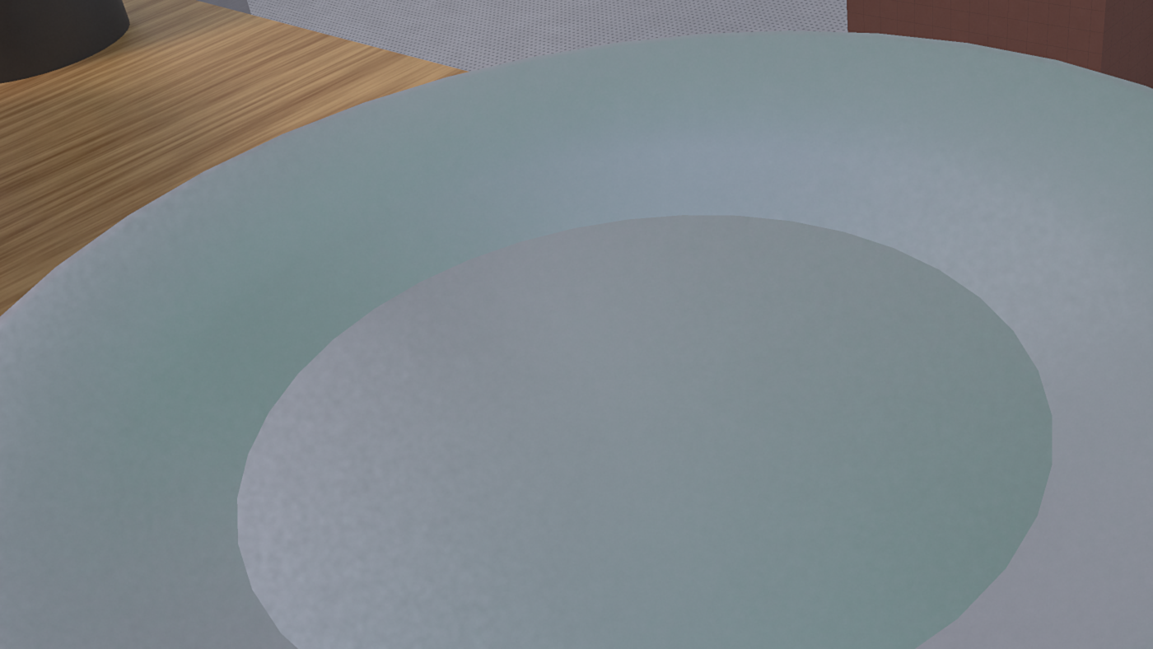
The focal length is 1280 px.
the point at (413, 301) z-depth (millimetres): 235
depth at the point at (755, 201) (millimetres): 243
distant one of the point at (682, 29), the point at (153, 413): point at (682, 29)
the point at (1031, 486) distance to camera (millimetres): 171
viewer distance to the point at (1126, 177) (millimetres): 210
